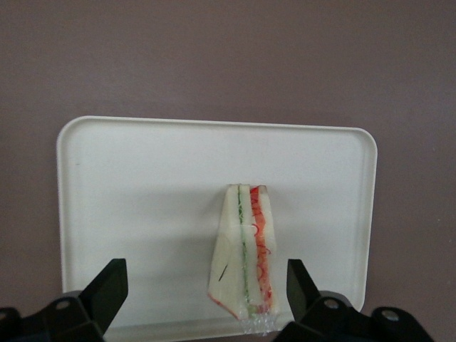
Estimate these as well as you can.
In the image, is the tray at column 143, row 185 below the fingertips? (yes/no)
No.

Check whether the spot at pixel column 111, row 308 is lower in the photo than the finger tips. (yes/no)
Yes.

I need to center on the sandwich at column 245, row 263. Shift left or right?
That's right.

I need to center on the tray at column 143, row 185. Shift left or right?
That's left.

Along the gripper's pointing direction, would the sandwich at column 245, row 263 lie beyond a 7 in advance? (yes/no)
no

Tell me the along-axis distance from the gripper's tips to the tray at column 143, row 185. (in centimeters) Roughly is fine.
15 cm more.

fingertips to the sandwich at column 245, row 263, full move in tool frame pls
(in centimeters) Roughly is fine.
It's 3 cm to the right, 6 cm down and 11 cm forward in the gripper's frame.

